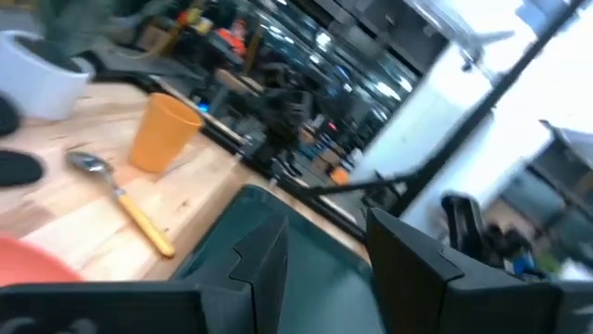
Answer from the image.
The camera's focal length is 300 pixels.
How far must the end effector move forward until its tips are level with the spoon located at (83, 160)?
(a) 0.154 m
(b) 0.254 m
b
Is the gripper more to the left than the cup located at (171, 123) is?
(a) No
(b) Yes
a
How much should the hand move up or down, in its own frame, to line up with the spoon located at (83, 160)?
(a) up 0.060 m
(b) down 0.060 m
b
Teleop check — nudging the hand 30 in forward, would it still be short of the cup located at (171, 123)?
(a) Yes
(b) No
b
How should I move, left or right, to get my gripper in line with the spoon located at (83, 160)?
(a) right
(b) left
b
